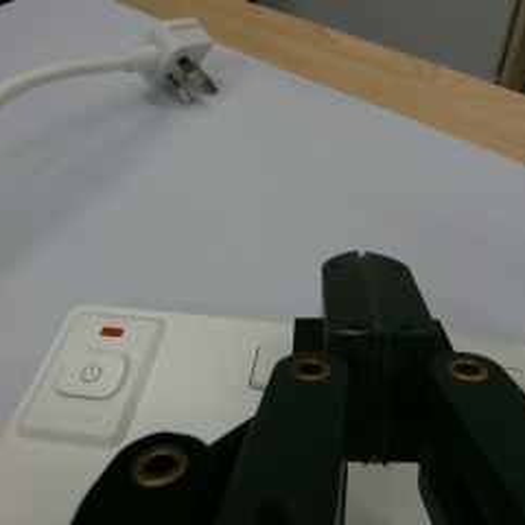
- Suppose a depth sensor's output is colored so far things are bright and near things are dark. Which of the power button near <95, 370> or the plug shows up darker?
- the power button
- If the photo were flipped upside down, which of the plug or the power button near <95, 370> would end up nearer the top edge?
- the power button
- Suppose the gripper picks items starting from the bottom of the frame and working up. Which of the power button near <95, 370> or the plug does it pick first?
- the power button
- If the plug were pushed directly toward the centre of the photo, which way would it move in the image, left or right?
- right
- If a second camera were placed far out along the first camera's view direction, facing back at it, which object would it see as more distant, the power button near <95, 370> or the plug?
- the power button
